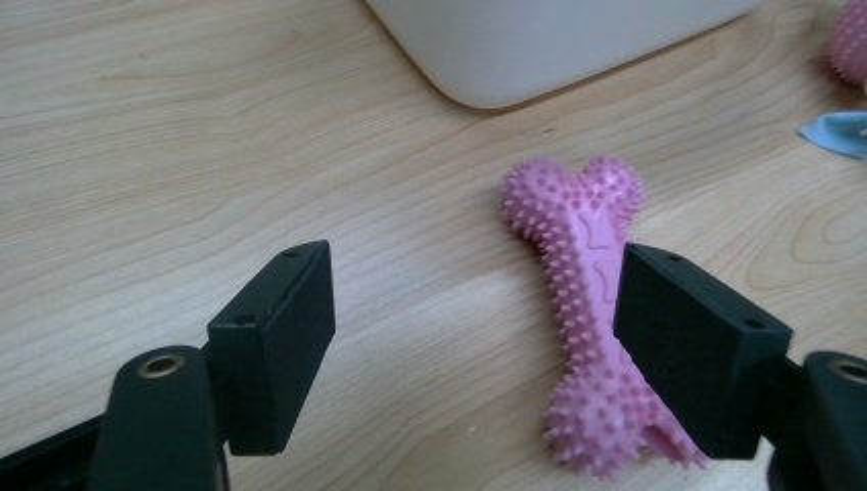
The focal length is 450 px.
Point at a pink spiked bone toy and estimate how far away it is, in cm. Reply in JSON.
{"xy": [610, 418], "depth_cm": 13.2}
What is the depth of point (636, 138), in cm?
22.4
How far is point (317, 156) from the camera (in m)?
0.20
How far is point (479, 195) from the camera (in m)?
0.20
